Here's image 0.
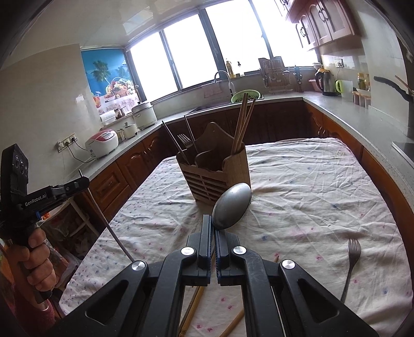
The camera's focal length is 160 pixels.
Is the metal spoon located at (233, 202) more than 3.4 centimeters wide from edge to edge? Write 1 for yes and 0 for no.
0
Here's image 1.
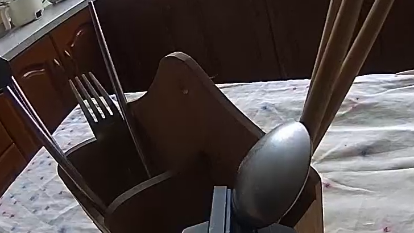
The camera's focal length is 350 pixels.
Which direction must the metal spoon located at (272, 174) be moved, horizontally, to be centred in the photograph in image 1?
left
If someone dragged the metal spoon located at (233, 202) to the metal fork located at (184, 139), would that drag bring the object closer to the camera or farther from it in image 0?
farther
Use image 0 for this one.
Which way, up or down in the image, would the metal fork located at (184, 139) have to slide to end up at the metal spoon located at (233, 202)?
down
